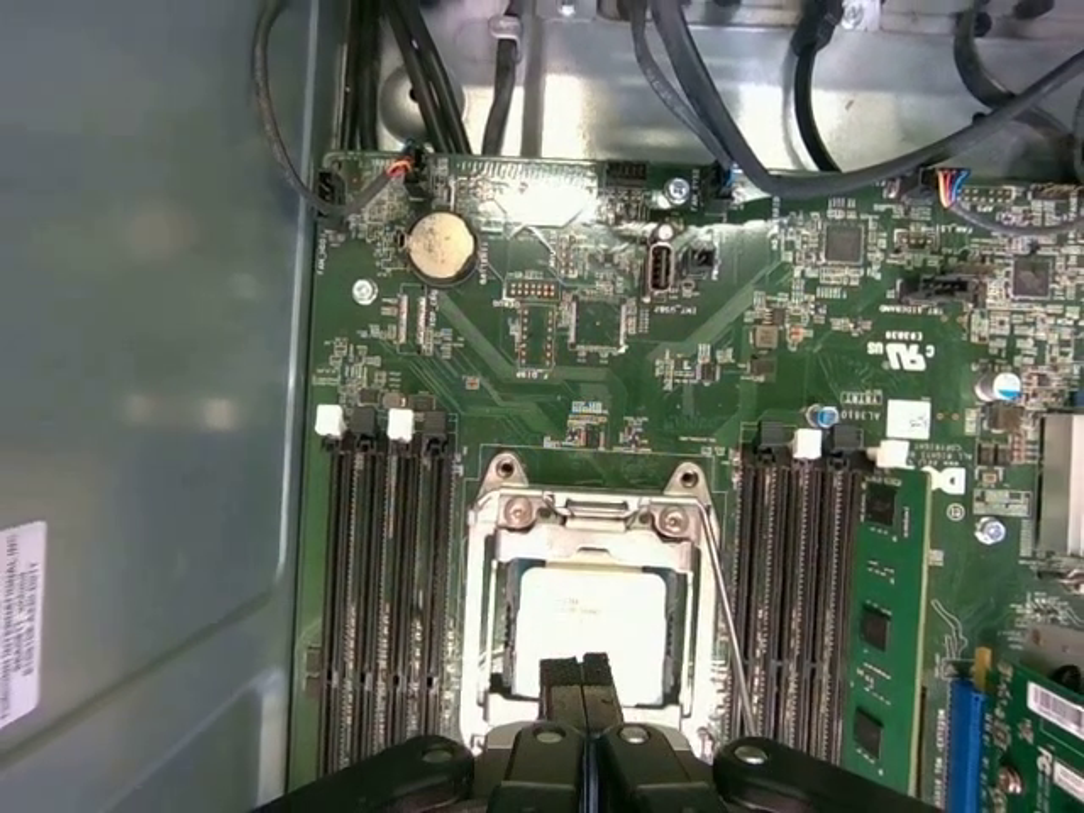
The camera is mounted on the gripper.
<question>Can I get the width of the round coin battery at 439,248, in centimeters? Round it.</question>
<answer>Around 2 cm across.</answer>
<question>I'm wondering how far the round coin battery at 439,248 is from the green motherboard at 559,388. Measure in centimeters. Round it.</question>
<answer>The distance is about 6 cm.</answer>
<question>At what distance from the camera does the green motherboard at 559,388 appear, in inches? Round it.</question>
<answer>About 8 in from the camera.</answer>
